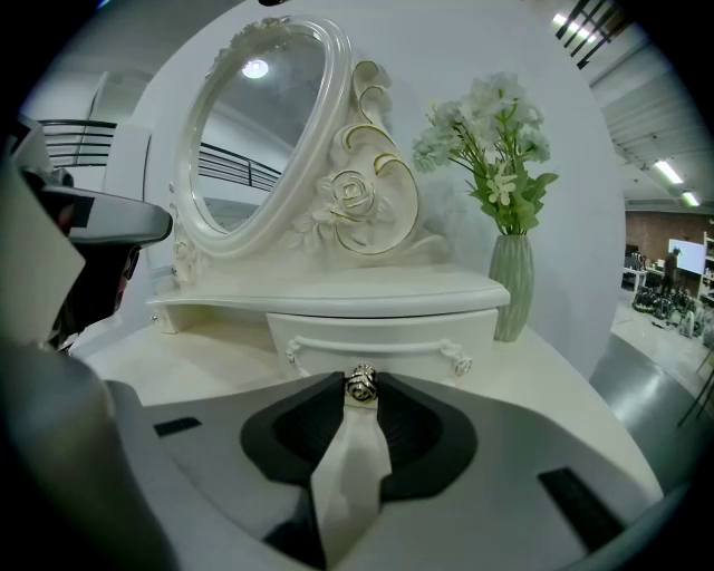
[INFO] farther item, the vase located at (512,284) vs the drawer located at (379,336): the vase
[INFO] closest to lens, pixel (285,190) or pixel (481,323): pixel (481,323)
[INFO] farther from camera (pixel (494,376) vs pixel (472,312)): pixel (494,376)
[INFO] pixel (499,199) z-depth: 9.0 centimeters
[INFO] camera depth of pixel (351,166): 19.9 centimeters
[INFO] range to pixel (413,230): 19.4 centimeters
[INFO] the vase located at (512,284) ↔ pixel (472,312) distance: 9.7 centimeters
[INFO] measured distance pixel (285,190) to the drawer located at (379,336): 23.8 centimeters
